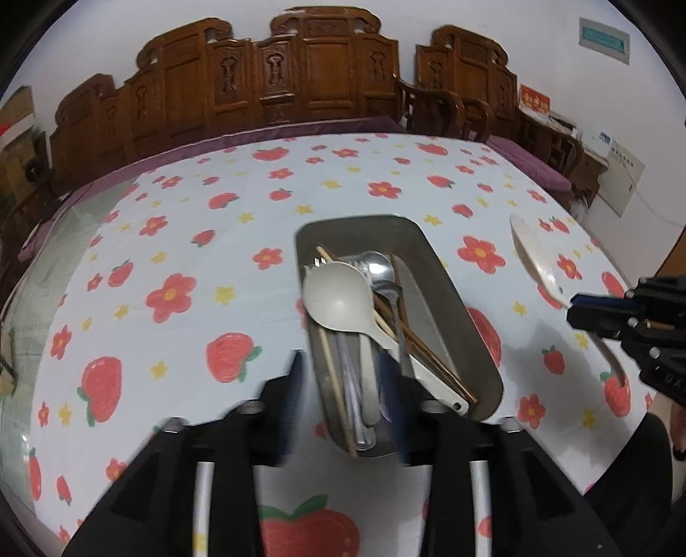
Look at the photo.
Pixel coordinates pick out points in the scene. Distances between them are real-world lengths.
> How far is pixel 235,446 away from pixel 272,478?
132 mm
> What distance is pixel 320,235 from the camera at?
258 mm
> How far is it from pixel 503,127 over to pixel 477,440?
1750 mm
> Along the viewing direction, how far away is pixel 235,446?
61 mm
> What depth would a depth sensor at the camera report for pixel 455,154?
544 mm
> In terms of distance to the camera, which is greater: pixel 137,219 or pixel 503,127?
pixel 503,127
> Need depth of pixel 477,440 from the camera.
63 mm
